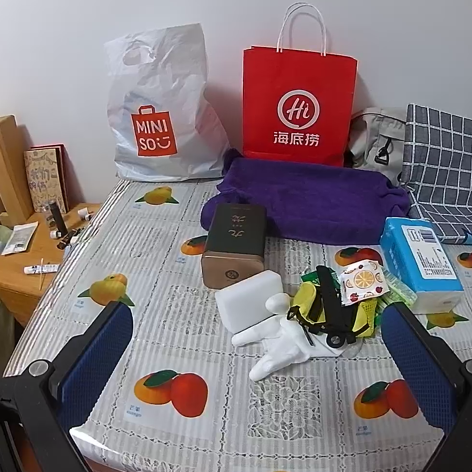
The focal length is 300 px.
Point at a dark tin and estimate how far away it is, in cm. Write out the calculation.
Position in the image: (234, 246)
Edges: (204, 245), (264, 248)
Size in the image = sqrt((264 - 204)^2 + (248 - 245)^2) = 60 px
Physical size: about 7.8 cm
Depth = focal length * physical size / size in the image = 300 * 7.8 / 60 = 39.0 cm
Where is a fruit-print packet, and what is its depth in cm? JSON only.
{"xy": [362, 280], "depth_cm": 35.8}
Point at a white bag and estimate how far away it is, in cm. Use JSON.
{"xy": [161, 105], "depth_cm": 48.4}
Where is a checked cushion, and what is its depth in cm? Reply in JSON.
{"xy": [447, 154], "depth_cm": 55.3}
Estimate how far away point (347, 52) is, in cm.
60.0
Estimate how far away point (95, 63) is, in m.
0.610
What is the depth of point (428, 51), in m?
0.572
